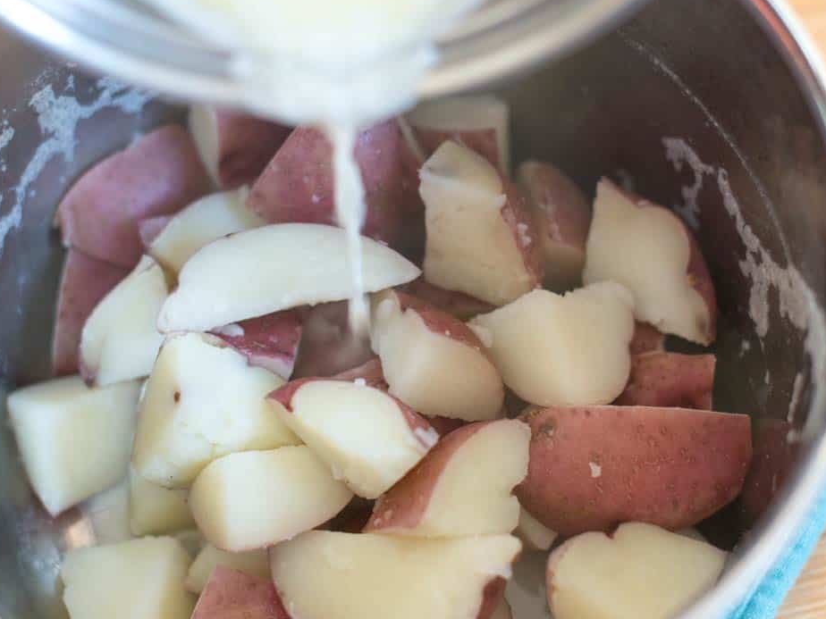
Q: In the real world, how long is the red potato at (273, 274)? Reply in plain English.
A: The actual length of the red potato at (273, 274) is close to 0.057 metres.
Q: Would the boiled potato chunk at (204, 410) make it through a 0.05 metres-wide passage? Yes or no?
A: yes
